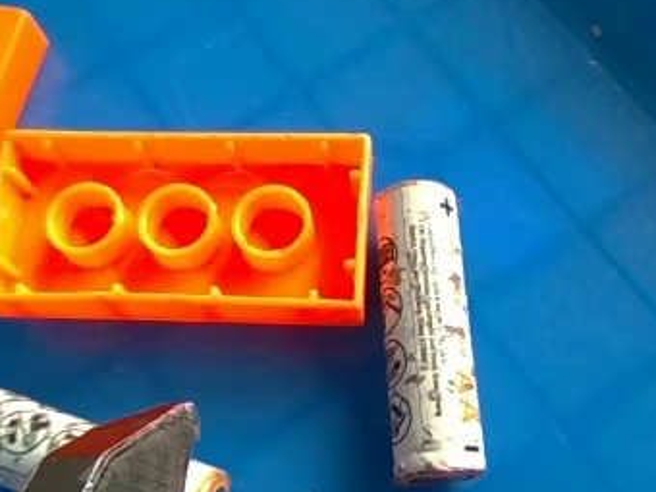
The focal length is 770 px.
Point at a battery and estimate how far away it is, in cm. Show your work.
Pixel: (431, 371)
Edges: (417, 179), (440, 479)
Span in pixels = √((440 - 417)² + (479 - 179)²) = 301 px
Real span ≈ 4.8 cm
Depth = focal length · real span / span in pixels = 770 · 4.8 / 301 = 12.3 cm
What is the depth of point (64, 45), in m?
0.150
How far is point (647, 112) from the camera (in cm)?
13.9
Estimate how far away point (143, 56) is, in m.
0.148
